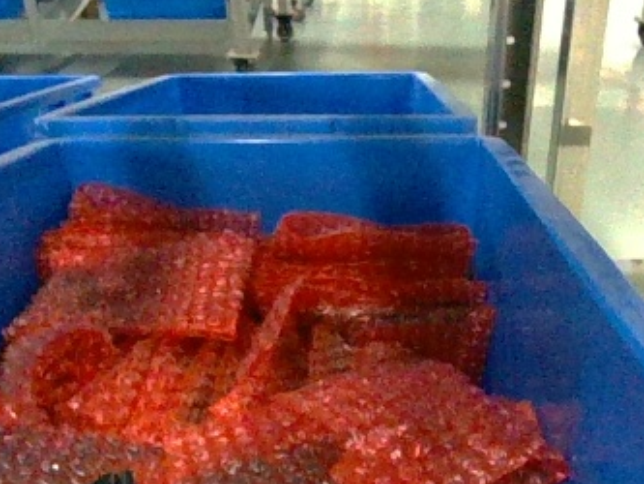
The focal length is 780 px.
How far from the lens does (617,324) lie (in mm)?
248

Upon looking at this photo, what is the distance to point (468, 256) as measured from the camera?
0.510 meters

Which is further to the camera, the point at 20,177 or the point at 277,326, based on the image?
the point at 20,177

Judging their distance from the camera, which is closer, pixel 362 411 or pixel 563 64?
pixel 362 411

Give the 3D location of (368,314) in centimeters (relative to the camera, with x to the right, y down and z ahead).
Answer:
(2.9, 4.6, 48.9)

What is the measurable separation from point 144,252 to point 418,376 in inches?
9.76

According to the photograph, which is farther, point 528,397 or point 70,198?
point 70,198

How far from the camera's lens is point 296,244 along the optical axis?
1.672ft

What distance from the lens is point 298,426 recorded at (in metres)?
0.320

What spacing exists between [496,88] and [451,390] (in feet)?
1.987

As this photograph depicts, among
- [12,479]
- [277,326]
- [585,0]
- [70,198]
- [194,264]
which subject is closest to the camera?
[12,479]

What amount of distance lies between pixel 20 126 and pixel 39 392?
0.534m

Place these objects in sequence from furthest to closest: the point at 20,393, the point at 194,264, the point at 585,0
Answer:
the point at 585,0 → the point at 194,264 → the point at 20,393

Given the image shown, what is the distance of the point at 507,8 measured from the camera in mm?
832

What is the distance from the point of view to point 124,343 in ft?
1.419

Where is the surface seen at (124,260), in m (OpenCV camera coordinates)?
(-0.129, 0.013, 0.520)

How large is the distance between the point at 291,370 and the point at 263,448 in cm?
9.6

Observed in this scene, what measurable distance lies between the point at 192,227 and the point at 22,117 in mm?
362

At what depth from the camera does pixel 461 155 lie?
58.6 centimetres

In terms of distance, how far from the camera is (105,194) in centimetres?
57.7

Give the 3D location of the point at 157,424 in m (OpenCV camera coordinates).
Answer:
(-0.075, 0.084, 0.355)

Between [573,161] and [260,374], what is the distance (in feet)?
1.965

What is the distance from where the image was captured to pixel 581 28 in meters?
0.818
